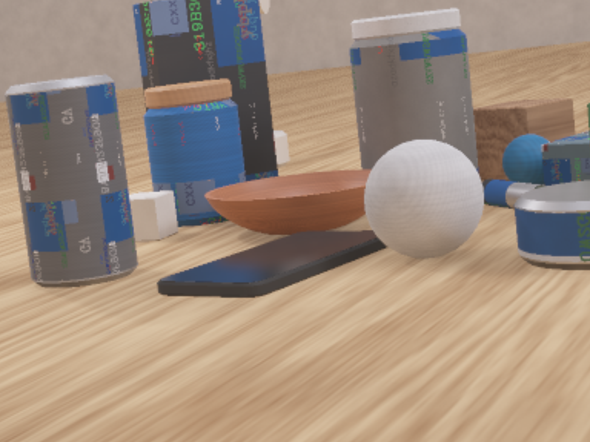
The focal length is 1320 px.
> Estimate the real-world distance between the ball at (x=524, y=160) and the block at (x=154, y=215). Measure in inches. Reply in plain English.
approx 10.6 inches
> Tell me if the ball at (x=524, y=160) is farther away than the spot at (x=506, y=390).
yes
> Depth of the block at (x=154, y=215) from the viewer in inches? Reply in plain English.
Depth: 36.6 inches.
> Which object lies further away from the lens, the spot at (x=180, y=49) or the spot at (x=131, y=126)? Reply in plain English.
The spot at (x=131, y=126), I'd say.
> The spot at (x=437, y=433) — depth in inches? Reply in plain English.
About 17.1 inches from the camera.
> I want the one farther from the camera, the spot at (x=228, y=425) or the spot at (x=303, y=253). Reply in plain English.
The farther one is the spot at (x=303, y=253).
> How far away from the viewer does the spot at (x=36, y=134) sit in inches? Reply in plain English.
Looks like 30.2 inches.
